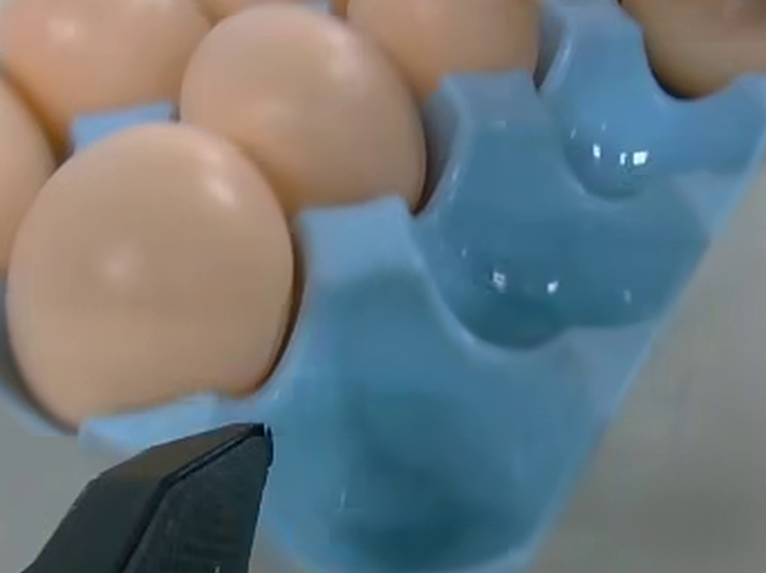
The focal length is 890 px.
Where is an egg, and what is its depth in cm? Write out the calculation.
Position in the image: (153, 260)
Edge pixels: (8, 292), (290, 242)
Size in the image = √((290 - 8)² + (292 - 242)²) = 286 px
Physical size ≈ 4.2 cm
Distance = focal length · physical size / size in the image = 890 · 4.2 / 286 = 13.1 cm
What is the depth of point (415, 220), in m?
0.153
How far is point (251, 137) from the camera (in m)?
0.140
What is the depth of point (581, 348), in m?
0.132
